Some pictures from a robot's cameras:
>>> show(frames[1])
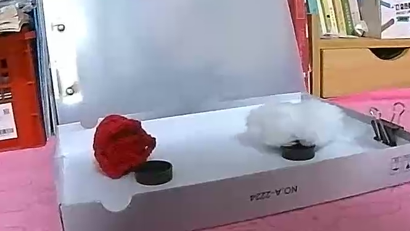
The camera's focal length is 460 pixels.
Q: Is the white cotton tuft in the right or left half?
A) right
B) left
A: A
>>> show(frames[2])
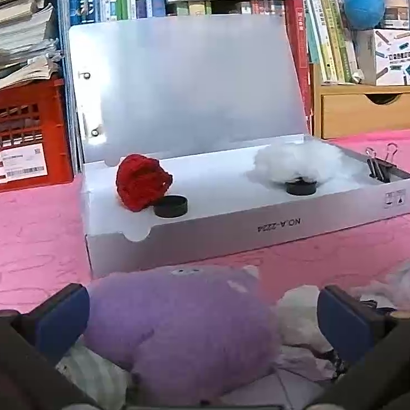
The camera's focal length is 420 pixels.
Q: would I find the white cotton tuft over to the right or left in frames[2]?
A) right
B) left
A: A
